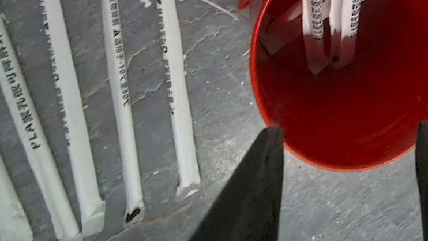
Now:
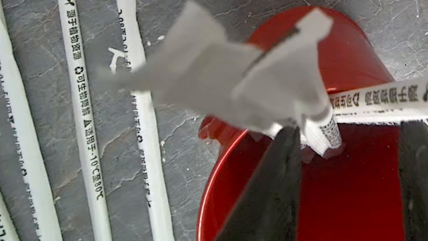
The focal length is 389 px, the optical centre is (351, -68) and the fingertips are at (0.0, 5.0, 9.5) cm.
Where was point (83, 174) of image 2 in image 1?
[110, 83]
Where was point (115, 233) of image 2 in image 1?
[138, 141]
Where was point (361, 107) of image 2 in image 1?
out of view
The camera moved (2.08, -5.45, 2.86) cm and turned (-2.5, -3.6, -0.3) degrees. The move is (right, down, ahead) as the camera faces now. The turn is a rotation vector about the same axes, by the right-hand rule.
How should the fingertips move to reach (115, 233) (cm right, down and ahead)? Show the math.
In image 1: (138, 141)
Lens distortion: small
With the camera's turn undone = (138, 141) rotated by (2.5, 3.6, 0.3) degrees = (172, 113)
Disparity in y = 113 - 233 = -120 px
Pixels from centre = 113 - (-68) = 181 px
Depth = (focal length * move down - pixels from centre * move ahead) / disparity = (389 * (-5.45) - 181 * 2.86) / (-120) = (-2120.05 - 517.66) / (-120) = -2637.71 / (-120) = 22.0 cm
Right of the camera: about -13.4 cm
Down from the camera: about 16.0 cm
From the fingertips = (right, down, depth) - fingertips = (-13.4, 16.0, 22.0) - (0.0, 5.0, 9.5) = (-13.4, 11.0, 12.5) cm
Is that point where the fingertips would close? no
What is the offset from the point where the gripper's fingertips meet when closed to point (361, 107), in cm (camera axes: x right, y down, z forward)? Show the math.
In image 1: out of view, so can't triangulate
Estimated depth: about 10.4 cm
Right of the camera: about 0.3 cm
Down from the camera: about 4.4 cm
From the fingertips = (right, down, depth) - fingertips = (0.3, 4.4, 10.4) - (0.0, 5.0, 9.5) = (0.3, -0.6, 0.9) cm
Is that point where the fingertips would close? maybe
